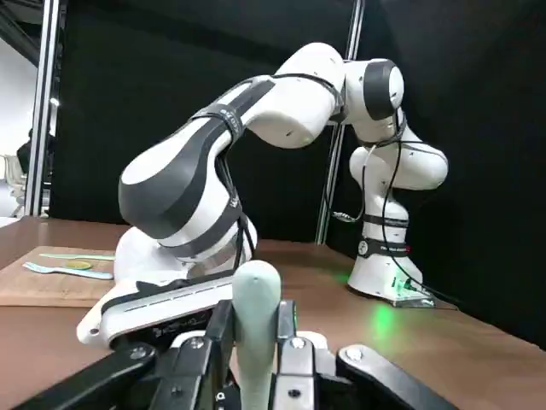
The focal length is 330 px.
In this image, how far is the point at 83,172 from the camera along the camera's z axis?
4.084 feet

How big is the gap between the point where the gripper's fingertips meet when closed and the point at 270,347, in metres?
0.015

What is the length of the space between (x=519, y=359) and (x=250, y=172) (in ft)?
3.713

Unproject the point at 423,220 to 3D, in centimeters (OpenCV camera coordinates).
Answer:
(46.5, 3.4, 102.8)

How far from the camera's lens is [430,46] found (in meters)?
1.092

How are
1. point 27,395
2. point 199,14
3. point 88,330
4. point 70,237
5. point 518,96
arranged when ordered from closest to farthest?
point 88,330, point 27,395, point 518,96, point 70,237, point 199,14

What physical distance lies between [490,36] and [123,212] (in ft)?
3.414

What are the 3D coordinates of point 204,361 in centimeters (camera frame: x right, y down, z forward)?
(-2.1, 4.6, 10.0)

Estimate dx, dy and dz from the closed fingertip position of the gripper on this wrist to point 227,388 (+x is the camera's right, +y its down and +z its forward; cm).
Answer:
(-3.4, 10.8, 13.6)

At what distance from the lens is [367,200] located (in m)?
0.894

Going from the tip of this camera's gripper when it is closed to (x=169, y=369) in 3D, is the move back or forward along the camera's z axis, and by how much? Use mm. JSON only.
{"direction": "back", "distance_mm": 61}

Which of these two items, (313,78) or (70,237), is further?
(70,237)

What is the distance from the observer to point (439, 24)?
106.7cm

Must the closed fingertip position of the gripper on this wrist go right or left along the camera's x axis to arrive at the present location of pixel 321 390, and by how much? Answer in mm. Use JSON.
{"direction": "right", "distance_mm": 21}

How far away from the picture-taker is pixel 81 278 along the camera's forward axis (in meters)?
0.647

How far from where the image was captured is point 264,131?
47.9 cm

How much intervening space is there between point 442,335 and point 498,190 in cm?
40.3

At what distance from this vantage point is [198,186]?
338 millimetres

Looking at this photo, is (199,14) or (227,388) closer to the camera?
(227,388)

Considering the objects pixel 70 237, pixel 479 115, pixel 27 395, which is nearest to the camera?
pixel 27 395

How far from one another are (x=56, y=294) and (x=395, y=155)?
76.0cm

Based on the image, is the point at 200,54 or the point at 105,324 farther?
the point at 200,54

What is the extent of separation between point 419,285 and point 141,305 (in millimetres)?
796

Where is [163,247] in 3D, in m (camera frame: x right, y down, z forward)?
(-0.132, 0.045, 0.393)

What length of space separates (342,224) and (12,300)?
3.973ft

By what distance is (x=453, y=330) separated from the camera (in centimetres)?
71.6

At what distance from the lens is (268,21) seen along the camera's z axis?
138.0cm
